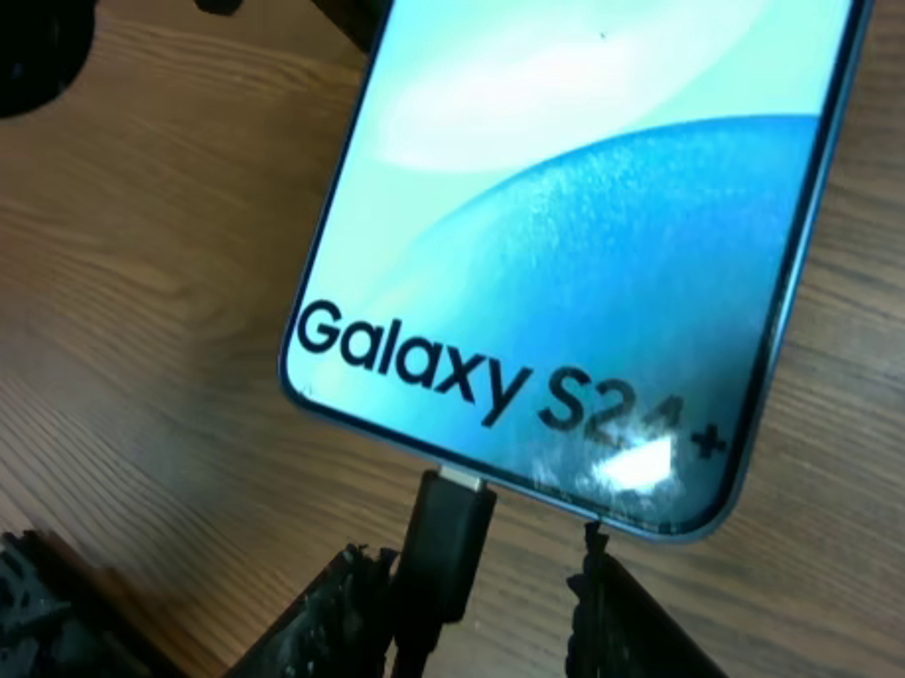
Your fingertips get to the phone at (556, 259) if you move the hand 0.009 metres to the right, 0.045 metres up and 0.017 metres forward.
